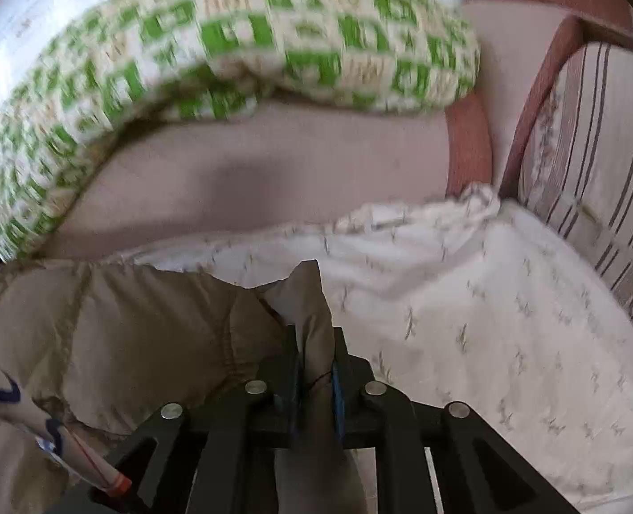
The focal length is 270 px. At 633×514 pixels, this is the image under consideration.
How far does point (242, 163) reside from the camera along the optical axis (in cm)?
25.7

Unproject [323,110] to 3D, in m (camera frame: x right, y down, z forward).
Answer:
(0.007, -0.144, 0.242)

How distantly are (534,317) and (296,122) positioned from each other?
0.293 metres

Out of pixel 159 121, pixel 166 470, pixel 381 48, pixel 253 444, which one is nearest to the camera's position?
pixel 166 470

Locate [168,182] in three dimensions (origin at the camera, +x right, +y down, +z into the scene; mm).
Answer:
(-155, -79, 250)

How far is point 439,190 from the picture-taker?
0.983 ft

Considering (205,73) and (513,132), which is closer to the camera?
(205,73)

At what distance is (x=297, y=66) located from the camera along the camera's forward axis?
0.511 feet

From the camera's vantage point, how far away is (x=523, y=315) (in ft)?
0.627

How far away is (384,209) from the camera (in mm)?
299

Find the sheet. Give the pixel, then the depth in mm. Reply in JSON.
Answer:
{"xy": [517, 325], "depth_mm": 186}

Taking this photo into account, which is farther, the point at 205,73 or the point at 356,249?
the point at 356,249

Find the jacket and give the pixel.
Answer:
(130, 334)

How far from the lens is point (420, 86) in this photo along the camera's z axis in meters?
0.201

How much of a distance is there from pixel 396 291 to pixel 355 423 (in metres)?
0.171

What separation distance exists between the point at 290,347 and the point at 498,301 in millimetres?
204

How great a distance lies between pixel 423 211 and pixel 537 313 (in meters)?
0.166

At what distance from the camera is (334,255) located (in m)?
0.266

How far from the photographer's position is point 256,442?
6.3cm
